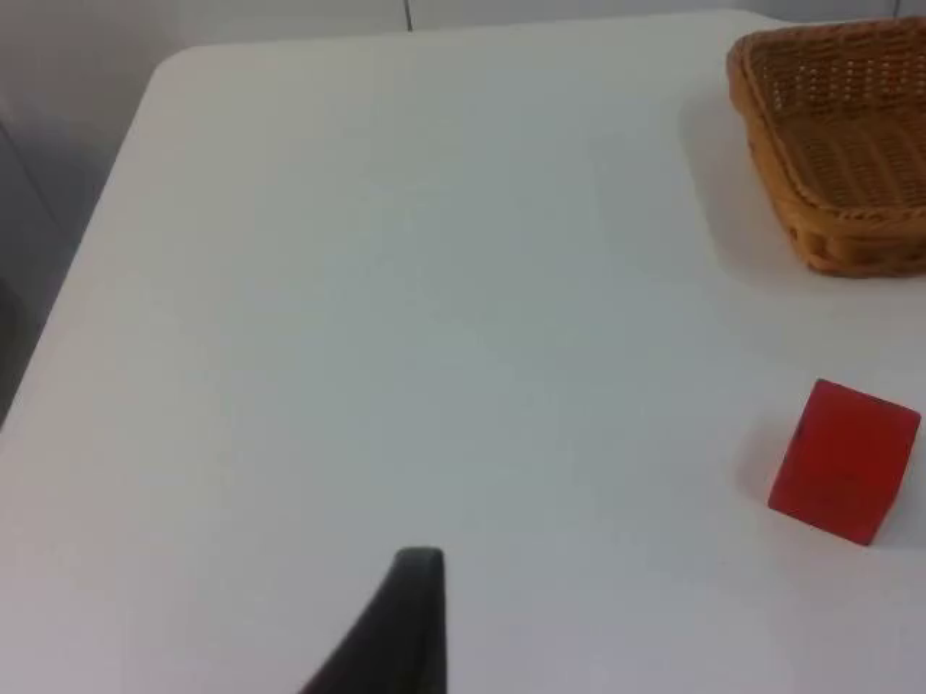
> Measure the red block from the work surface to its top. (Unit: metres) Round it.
around 0.05 m
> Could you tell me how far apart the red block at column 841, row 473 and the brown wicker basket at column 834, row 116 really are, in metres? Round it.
around 0.31 m
